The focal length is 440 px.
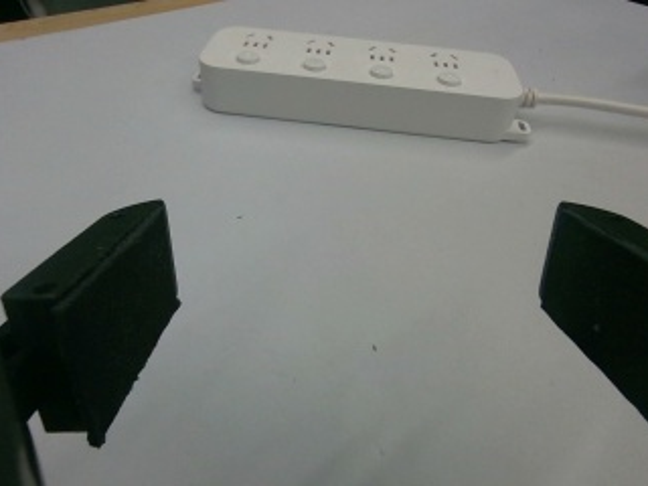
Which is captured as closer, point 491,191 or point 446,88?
point 491,191

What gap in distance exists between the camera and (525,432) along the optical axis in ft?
0.492

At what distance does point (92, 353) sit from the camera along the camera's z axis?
6.9cm

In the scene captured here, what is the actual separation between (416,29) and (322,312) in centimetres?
34.2

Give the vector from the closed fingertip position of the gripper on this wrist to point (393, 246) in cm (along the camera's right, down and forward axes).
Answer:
(2.3, -0.1, 10.0)

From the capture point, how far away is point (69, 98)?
292 millimetres

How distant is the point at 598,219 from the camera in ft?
0.281

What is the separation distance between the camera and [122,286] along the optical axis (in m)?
0.077

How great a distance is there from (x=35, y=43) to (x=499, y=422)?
0.415 metres

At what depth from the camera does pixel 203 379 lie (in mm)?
158

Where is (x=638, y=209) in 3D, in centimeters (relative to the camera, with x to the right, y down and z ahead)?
(17.5, -1.9, 24.1)

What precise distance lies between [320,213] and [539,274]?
0.108 meters

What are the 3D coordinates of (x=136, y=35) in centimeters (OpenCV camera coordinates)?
(-15.8, -17.5, 37.0)

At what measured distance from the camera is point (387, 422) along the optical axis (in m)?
0.151

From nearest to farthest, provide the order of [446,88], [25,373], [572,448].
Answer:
1. [25,373]
2. [572,448]
3. [446,88]

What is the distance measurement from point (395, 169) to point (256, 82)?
0.332 feet

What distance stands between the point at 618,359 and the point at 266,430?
10.8 cm

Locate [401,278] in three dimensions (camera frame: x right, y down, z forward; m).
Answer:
(0.035, 0.016, 0.197)

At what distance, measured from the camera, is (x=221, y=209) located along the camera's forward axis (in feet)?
0.732

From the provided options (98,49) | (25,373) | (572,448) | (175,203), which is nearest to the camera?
(25,373)

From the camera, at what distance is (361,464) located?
0.460 feet

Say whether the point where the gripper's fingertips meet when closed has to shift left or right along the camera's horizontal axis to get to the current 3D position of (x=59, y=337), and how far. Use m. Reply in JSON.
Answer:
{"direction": "left", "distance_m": 0.049}

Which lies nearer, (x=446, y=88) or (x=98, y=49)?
(x=446, y=88)

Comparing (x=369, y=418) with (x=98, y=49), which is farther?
(x=98, y=49)

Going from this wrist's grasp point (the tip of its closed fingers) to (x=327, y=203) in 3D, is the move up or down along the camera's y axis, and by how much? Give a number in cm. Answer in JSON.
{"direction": "up", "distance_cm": 2.3}

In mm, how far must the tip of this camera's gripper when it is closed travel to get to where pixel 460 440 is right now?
82

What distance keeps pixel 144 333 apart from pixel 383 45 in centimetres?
27.9
